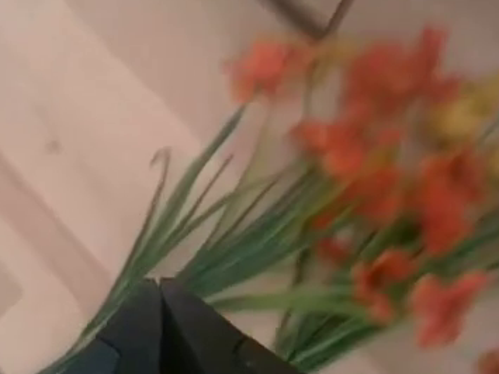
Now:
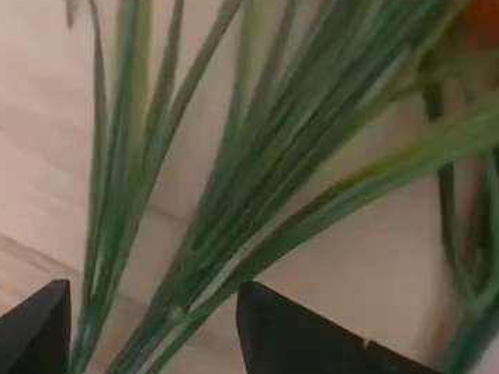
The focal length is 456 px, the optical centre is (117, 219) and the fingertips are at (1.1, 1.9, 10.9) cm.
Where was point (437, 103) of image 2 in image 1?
[300, 275]
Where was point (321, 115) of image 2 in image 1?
[239, 265]
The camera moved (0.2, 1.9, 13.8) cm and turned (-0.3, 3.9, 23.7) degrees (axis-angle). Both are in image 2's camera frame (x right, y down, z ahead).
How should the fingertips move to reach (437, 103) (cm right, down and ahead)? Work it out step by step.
In image 1: (300, 275)
Lens distortion: small
Corrected for the turn = (300, 275) rotated by (0.3, -3.9, -23.7) degrees = (272, 201)
Parallax in x = 272 − 437 = -165 px
Pixels from centre = 272 − 117 = 155 px
Depth = (focal length × move right − pixels from centre × move ahead) / parallax = (456 × 0.2 − 155 × 13.8) / (-165) = (91.2 − 2139) / (-165) = -2047.8 / (-165) = 12.4 cm
Right of the camera = (x − centre x) × depth / focal length = (437 − 117) × 12.4 / 456 = 8.7 cm
Down from the camera = (y − centre y) × depth / focal length = (103 − 219) × 12.4 / 456 = -3.2 cm
From the fingertips = (right, down, depth) − fingertips = (8.7, -3.2, 12.4) − (1.1, 1.9, 10.9) = (7.6, -5.1, 1.5) cm
Is that point where the fingertips would close? no
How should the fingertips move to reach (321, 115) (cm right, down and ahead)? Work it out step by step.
In image 1: (239, 265)
Lens distortion: small
Corrected for the turn = (239, 265) rotated by (0.3, -3.9, -23.7) degrees = (215, 216)
Parallax in x = 215 − 321 = -106 px
Pixels from centre = 215 − 117 = 98 px
Depth = (focal length × move right − pixels from centre × move ahead) / parallax = (456 × 0.2 − 98 × 13.8) / (-106) = (91.2 − 1352.4) / (-106) = -1261.2 / (-106) = 11.9 cm
Right of the camera = (x − centre x) × depth / focal length = (321 − 117) × 11.9 / 456 = 5.3 cm
Down from the camera = (y − centre y) × depth / focal length = (115 − 219) × 11.9 / 456 = -2.7 cm
From the fingertips = (right, down, depth) − fingertips = (5.3, -2.7, 11.9) − (1.1, 1.9, 10.9) = (4.2, -4.6, 1.0) cm
Is that point where the fingertips would close? no
